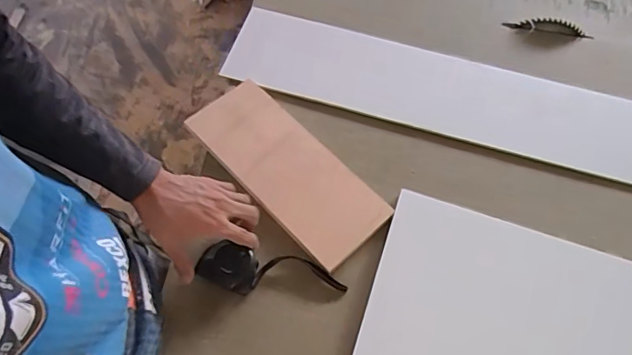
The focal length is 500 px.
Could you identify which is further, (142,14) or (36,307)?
(142,14)

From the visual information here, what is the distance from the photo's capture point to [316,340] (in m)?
0.607

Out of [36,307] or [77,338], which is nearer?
[36,307]

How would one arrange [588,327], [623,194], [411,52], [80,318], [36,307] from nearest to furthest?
[36,307]
[80,318]
[588,327]
[623,194]
[411,52]

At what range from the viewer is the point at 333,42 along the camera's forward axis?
843 millimetres

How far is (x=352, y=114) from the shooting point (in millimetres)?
772

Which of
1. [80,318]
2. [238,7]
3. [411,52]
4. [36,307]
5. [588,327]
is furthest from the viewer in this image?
[238,7]

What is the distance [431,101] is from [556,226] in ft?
0.943

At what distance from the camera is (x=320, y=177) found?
2.270 feet

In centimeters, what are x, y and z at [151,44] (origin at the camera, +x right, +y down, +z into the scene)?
(-60.2, -48.4, 181.5)

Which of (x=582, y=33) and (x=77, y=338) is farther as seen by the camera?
(x=582, y=33)

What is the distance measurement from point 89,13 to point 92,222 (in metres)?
1.611

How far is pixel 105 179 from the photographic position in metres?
0.529

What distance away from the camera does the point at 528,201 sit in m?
0.713

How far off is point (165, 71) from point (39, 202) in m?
1.477

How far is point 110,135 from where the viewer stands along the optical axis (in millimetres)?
518

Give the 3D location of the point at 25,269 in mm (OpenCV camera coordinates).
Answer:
(-204, 65, 350)

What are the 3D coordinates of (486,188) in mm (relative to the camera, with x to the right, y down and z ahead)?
(247, 16, 723)

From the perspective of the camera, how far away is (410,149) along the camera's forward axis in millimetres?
745

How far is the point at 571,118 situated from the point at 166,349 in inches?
27.37

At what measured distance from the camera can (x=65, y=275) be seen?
38.7cm

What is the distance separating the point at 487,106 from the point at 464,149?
131 millimetres

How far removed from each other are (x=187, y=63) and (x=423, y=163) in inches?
50.03
